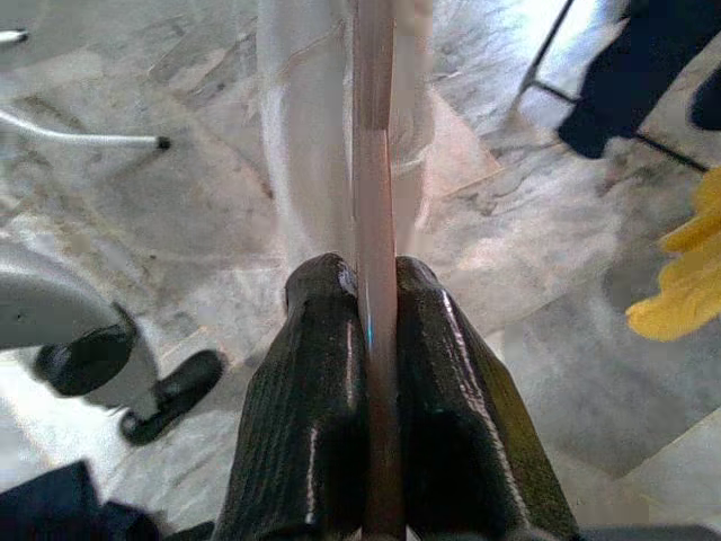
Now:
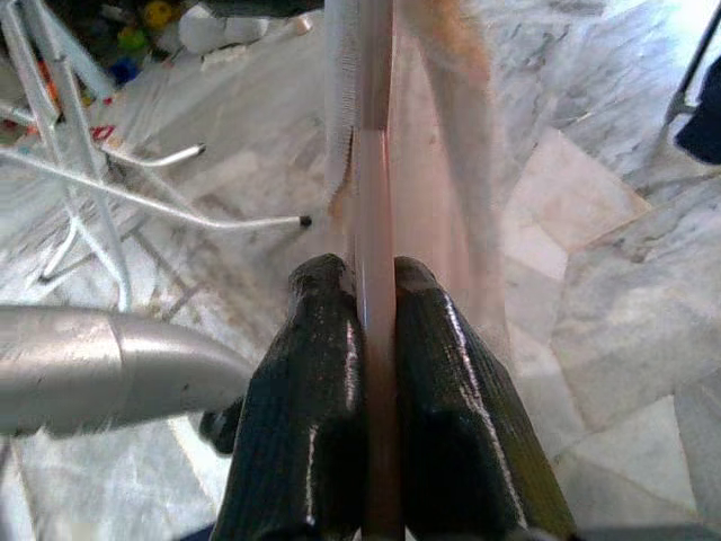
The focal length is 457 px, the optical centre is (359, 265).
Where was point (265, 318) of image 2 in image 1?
[112, 248]
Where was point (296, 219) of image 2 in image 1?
[153, 139]
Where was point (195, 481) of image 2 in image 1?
[18, 430]
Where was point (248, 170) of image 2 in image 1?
[90, 75]
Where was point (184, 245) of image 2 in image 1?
[1, 155]
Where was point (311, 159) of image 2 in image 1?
[171, 74]
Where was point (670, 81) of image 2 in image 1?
[526, 55]
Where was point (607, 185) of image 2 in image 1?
[467, 142]
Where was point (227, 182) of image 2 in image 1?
[60, 84]
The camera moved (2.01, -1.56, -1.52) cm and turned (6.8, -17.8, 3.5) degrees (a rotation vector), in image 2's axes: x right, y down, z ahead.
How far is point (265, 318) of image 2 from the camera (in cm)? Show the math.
Same point in image 1: (112, 248)
Lens distortion: small
With the camera's turn undone = (112, 248) rotated by (-6.8, 17.8, -3.5) degrees = (274, 311)
Parallax in x = 274 − 265 = 9 px, too small to triangulate
Depth ≈ 101.3 cm
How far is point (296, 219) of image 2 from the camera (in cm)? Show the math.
Same point in image 1: (153, 139)
Lens distortion: small
With the camera's turn undone = (153, 139) rotated by (-6.8, 17.8, -3.5) degrees = (305, 211)
Parallax in x = 305 − 296 = 9 px, too small to triangulate
Depth ≈ 110.6 cm
